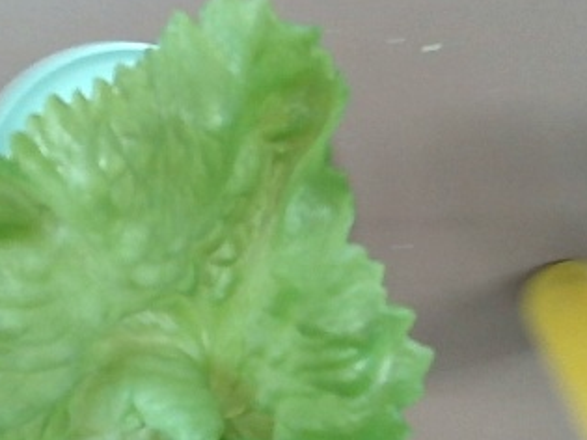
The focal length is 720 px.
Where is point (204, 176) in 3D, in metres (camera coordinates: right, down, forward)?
(-0.019, -0.009, 0.152)

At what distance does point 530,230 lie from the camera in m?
0.391

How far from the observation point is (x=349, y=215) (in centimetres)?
15.2

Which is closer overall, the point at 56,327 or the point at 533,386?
the point at 56,327

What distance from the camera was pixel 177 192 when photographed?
0.150 metres

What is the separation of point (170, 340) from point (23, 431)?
3.7cm

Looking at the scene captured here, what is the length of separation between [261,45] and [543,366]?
0.319m

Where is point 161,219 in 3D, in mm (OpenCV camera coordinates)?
(-28, 0, 149)

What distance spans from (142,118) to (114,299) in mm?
39

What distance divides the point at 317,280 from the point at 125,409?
0.048 m

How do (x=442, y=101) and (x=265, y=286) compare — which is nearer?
(x=265, y=286)

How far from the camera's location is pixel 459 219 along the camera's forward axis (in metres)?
0.394

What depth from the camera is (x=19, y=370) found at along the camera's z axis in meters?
0.148

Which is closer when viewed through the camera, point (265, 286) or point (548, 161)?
point (265, 286)

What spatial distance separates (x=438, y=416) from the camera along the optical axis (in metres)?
0.432

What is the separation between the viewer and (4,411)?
14.6 cm

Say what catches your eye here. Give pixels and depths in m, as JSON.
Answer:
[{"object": "leaf", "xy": [129, 349], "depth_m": 0.149}]

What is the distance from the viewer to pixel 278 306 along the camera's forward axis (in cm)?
14.9
